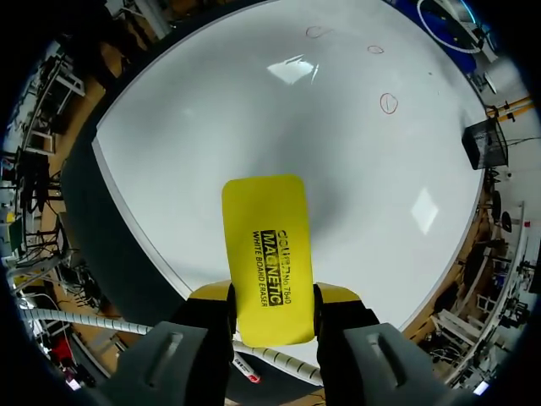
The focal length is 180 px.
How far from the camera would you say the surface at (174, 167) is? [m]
Approximately 0.168 metres.
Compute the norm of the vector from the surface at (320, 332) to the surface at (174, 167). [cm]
Around 19.4 centimetres, point to point.
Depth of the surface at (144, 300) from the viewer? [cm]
Roughly 16.9 centimetres.
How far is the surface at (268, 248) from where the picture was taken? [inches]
3.7 inches.
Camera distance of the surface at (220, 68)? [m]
Somewhere near 0.168 metres.
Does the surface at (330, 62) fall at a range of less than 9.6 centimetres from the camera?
No
